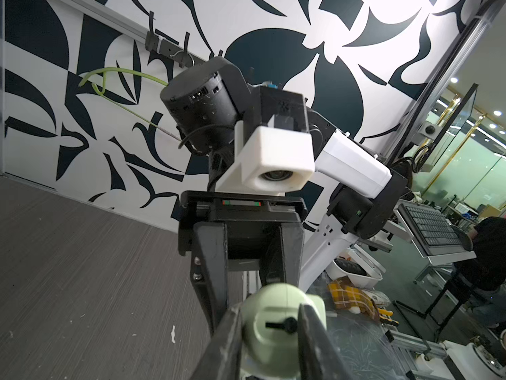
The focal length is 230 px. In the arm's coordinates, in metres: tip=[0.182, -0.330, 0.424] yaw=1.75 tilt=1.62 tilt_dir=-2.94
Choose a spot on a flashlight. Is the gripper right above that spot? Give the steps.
Flashlight: at (272, 350)
Where the gripper would land: (264, 323)
Error right in the picture ≈ 0.006 m
Error up in the picture ≈ -0.007 m
Picture right, in the arm's axes = (cos(yaw), sin(yaw)) = (cos(1.75), sin(1.75)) = (-0.178, 0.984)
Picture up, in the arm's axes = (-sin(yaw), cos(yaw)) = (-0.984, -0.178)
Move = error right · picture right + error up · picture up = 0.006 · (-0.178, 0.984) + (-0.007) · (-0.984, -0.178) = (0.006, 0.007) m
New position = tip + move = (0.182, -0.330) + (0.006, 0.007) = (0.188, -0.323) m
Length of the move = √(0.006² + 0.007²) = 0.009 m
Lined up (within 0.02 m)? 0.009 < 0.02, so yes
